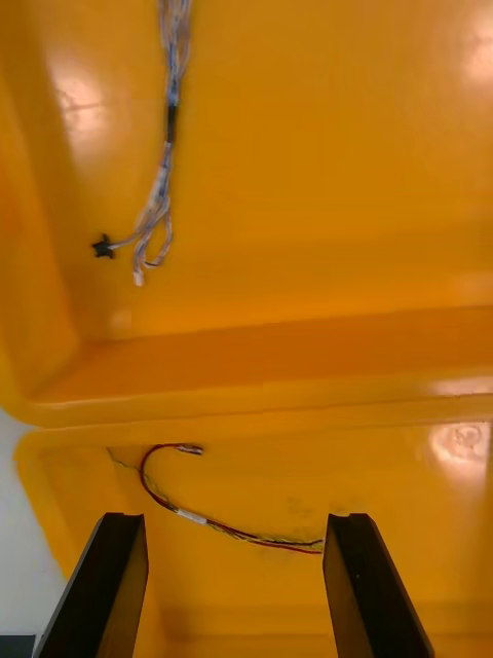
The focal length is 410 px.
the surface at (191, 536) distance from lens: 12.8 in
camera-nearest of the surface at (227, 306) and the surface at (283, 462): the surface at (227, 306)
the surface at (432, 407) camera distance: 7.6 in
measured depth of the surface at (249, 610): 14.1 in
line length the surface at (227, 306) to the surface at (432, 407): 4.9 in
